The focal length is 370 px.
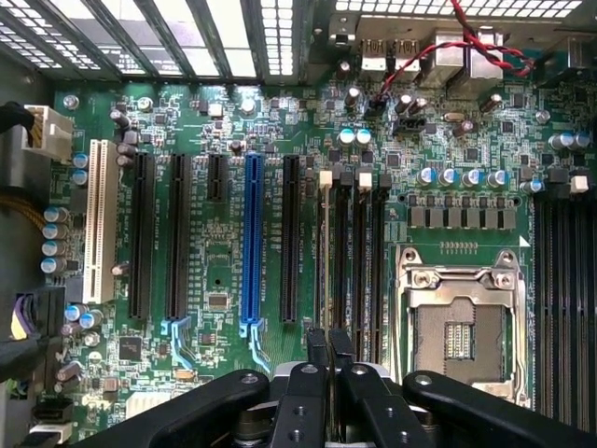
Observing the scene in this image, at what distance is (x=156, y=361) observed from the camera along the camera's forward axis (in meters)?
0.203

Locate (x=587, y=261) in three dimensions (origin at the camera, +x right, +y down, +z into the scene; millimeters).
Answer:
(165, 19, 208)

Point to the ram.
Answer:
(326,285)

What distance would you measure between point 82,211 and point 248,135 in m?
0.102

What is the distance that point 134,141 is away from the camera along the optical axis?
0.675 ft

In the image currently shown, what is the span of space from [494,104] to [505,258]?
0.285 ft

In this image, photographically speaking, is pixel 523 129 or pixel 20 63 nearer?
pixel 20 63

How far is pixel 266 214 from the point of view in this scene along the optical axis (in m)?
0.207

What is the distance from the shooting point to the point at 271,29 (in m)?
0.154

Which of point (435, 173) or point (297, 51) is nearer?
point (297, 51)

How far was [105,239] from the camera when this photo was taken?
194mm

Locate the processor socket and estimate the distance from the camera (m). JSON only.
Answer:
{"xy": [457, 327], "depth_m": 0.204}

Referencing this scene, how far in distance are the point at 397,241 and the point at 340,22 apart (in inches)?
4.65

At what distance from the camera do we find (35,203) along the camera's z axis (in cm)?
19.8

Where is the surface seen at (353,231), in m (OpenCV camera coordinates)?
(0.031, 0.002, 0.206)

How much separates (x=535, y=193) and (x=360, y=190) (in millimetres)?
104

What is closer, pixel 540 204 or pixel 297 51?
pixel 297 51

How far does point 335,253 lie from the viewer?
205 millimetres

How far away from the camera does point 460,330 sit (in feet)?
0.671
